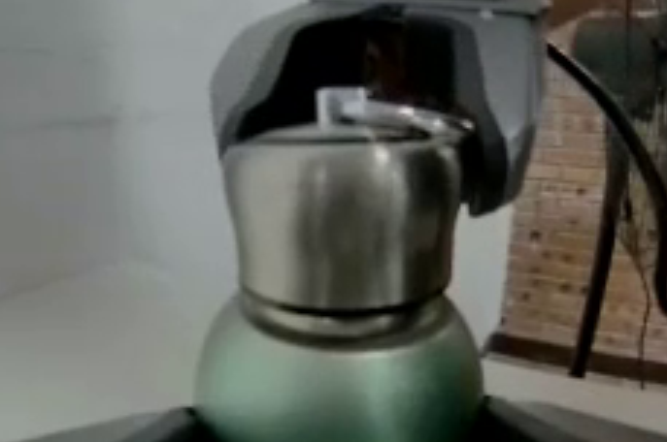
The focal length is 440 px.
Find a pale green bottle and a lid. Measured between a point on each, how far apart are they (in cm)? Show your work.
Pale green bottle: pixel (342, 370), depth ≈ 9.0 cm
Lid: pixel (342, 213), depth ≈ 8.9 cm
Gap across the image ≈ 3.4 cm
Depth gap = 9.0 − 8.9 = 0.1 cm
Distance = √(gap across the image² + depth gap²) = √(3.4² + 0.1²) = 3.4 cm
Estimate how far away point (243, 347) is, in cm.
9.8
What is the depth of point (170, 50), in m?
0.422
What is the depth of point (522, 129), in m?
0.095
